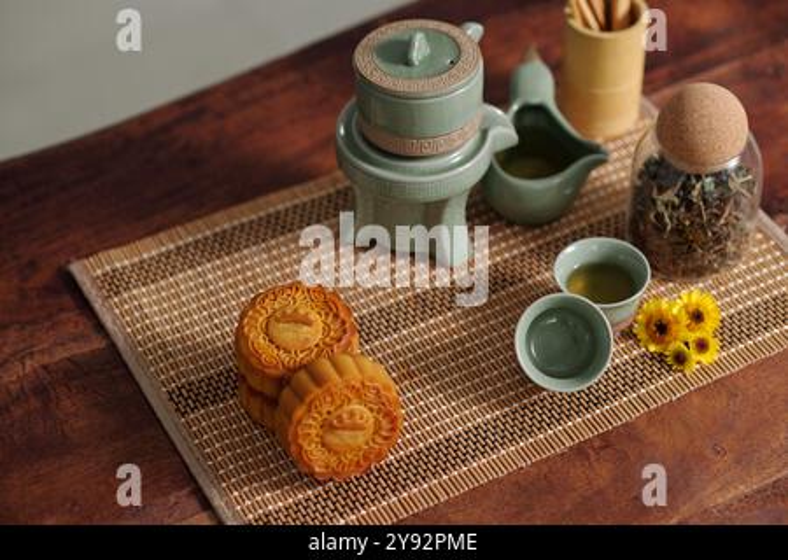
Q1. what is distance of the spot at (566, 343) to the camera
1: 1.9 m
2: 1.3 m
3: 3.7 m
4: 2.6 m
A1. 2

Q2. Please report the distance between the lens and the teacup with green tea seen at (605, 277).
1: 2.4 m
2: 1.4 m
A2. 2

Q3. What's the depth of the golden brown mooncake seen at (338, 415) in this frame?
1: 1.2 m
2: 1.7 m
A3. 1

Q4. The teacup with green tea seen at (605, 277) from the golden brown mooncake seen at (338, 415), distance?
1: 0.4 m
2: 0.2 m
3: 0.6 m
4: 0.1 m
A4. 2

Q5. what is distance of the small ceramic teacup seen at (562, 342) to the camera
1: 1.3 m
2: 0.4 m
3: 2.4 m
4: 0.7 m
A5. 1

